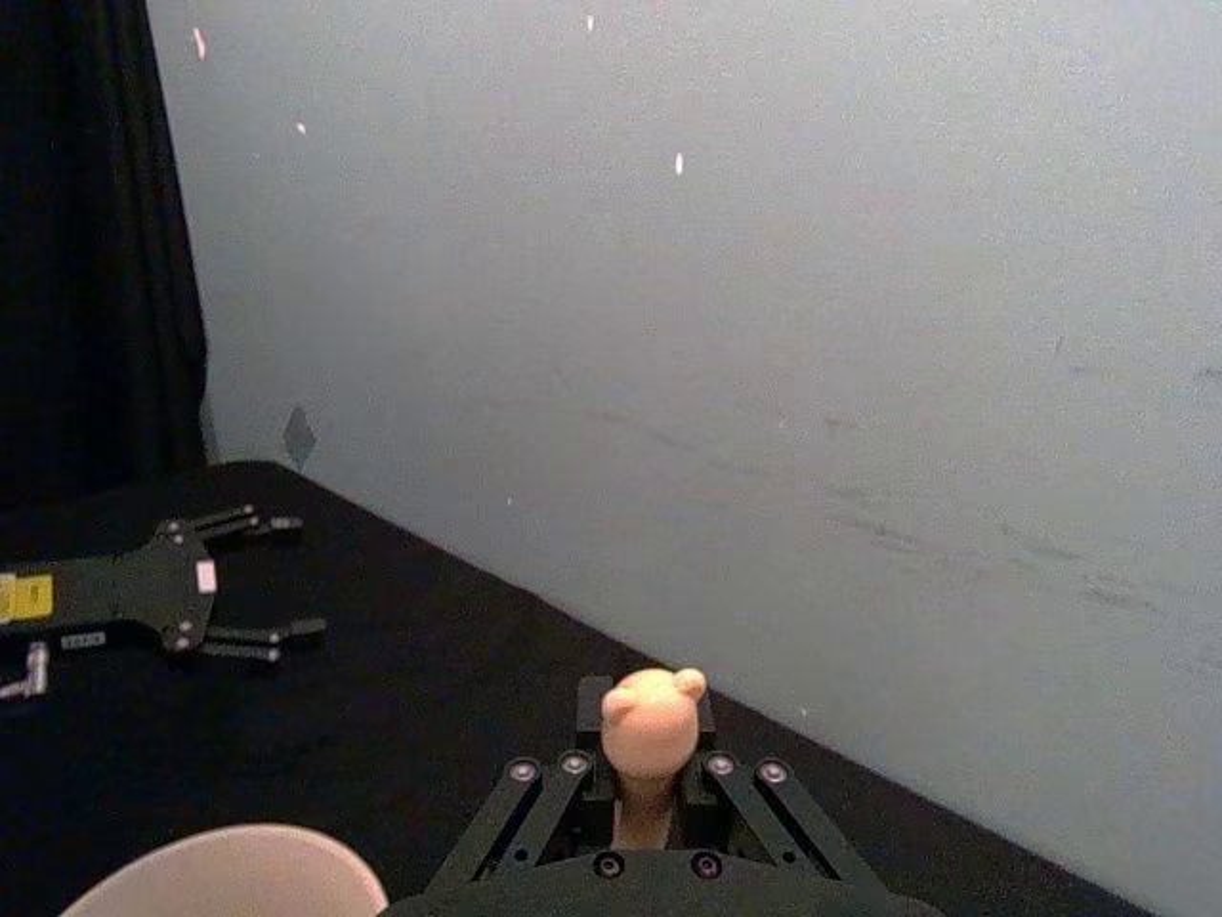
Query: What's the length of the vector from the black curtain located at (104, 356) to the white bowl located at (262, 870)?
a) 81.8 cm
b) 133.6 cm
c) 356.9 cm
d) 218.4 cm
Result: a)
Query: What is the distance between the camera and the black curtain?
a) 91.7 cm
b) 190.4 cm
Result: a)
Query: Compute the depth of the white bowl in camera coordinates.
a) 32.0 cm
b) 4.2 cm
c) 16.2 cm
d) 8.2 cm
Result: a)
